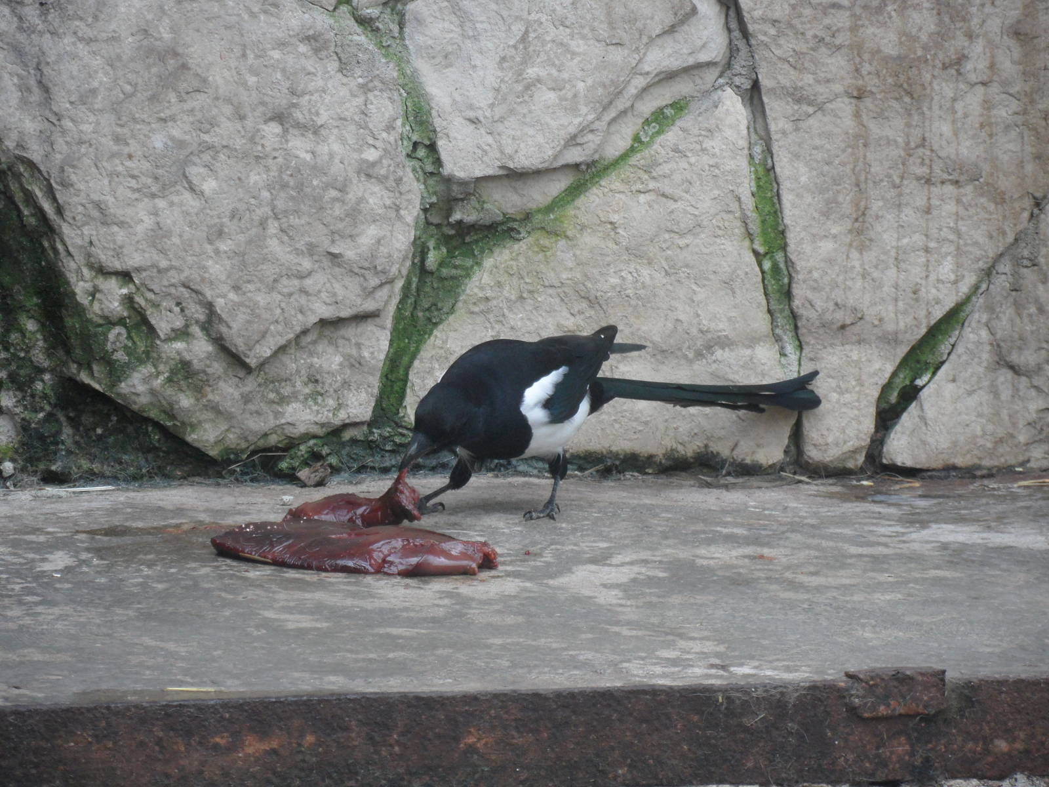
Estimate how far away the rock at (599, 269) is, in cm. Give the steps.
Edges: (410, 371), (797, 371)
Real size ≈ 35.5 cm
Apparent size = 797 − 410 = 387 px
Focal length ≈ 9050 px
Depth = focal length × real size / apparent size = 9050 × 35.5 / 387 = 830.2 cm
